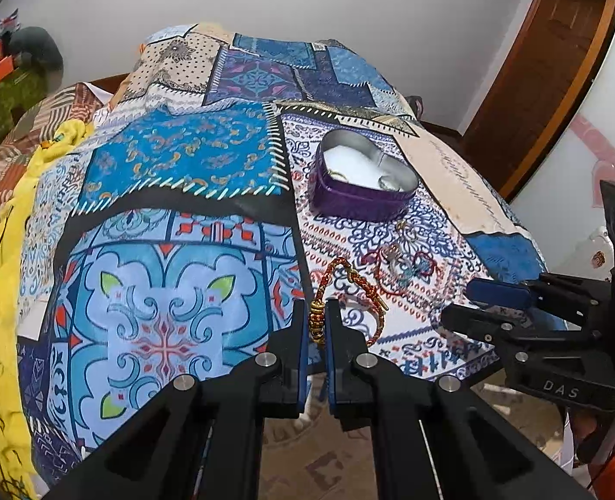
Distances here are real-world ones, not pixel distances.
The direct distance between point (x=405, y=209) and point (x=456, y=94) works out to 207.2 centimeters.
Checking point (x=197, y=361) against point (x=405, y=209), the farther from the camera turns out to be point (x=405, y=209).
From the lens, point (x=456, y=94) is about 158.5 centimeters away.
The Euclidean distance from point (x=339, y=402) to point (x=339, y=154) measures 22.1 centimeters.
Point (x=237, y=324) and point (x=221, y=322) sit about 0.9 centimeters from each other.
Relative to the camera, point (x=221, y=322) sits at a depth of 14.4 centimeters.
The camera is separated from point (x=339, y=154) by 24.1 centimeters.
The camera's distance to point (x=237, y=324) is greater than its distance to point (x=339, y=402) by 7.9 centimeters.
